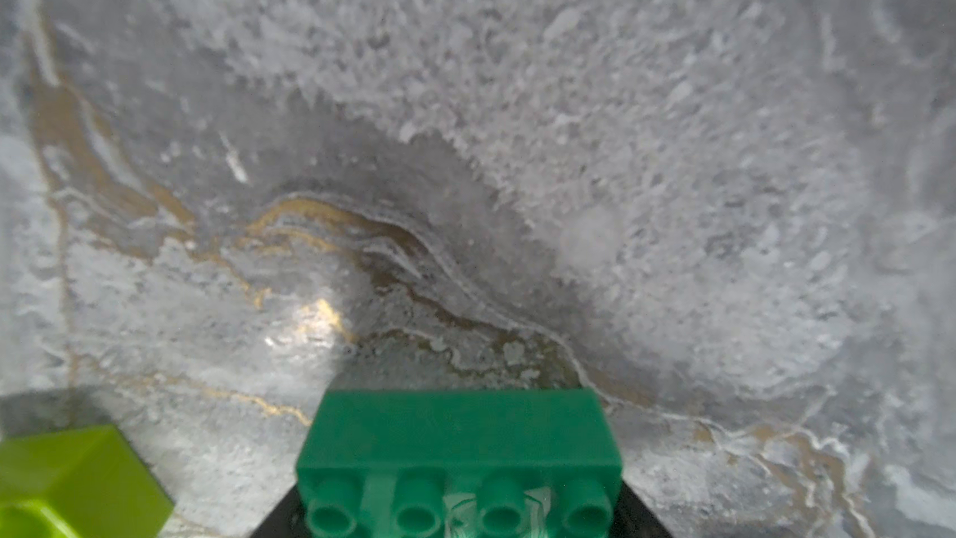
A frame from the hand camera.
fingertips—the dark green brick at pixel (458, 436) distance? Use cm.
approx 2.9 cm
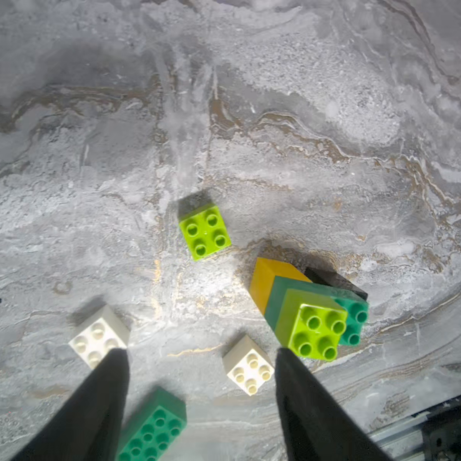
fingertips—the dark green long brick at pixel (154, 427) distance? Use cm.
approx 17.3 cm
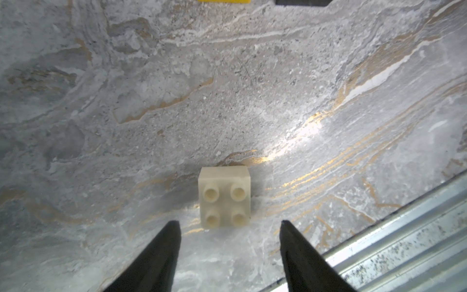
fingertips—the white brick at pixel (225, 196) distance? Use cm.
approx 1.8 cm
